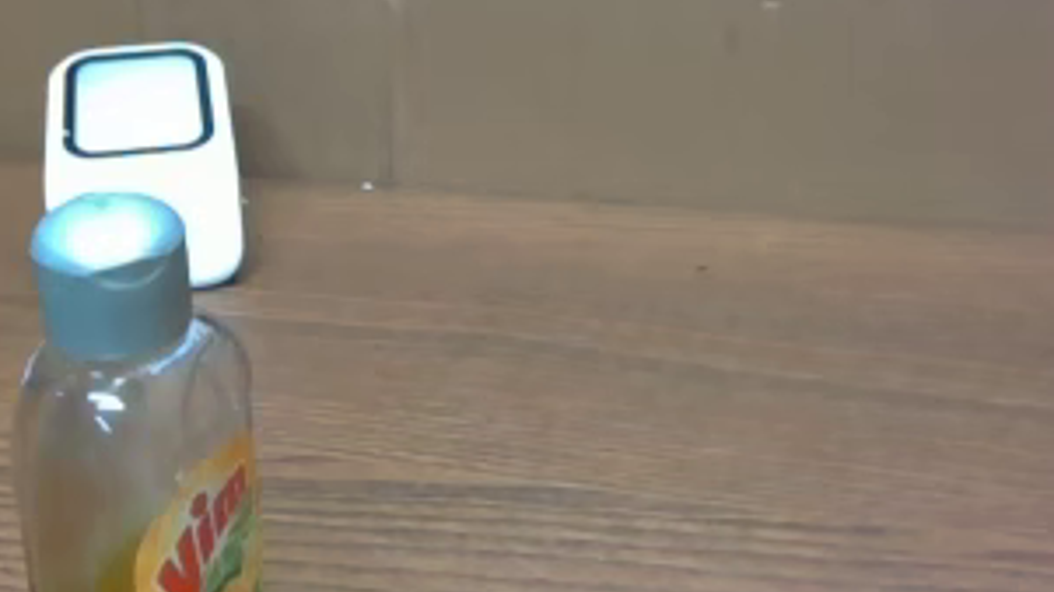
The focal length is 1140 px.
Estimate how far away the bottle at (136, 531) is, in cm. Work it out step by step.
Actual size ≈ 5.2 cm
Endpoints: (25, 543), (261, 518)
Size in pixels = √((261 − 25)² + (543 − 518)²) = 237 px
Distance = focal length × actual size / size in pixels = 1140 × 5.2 / 237 = 25.0 cm
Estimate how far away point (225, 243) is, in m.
0.54
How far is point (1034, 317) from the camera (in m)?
0.50
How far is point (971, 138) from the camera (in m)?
0.56
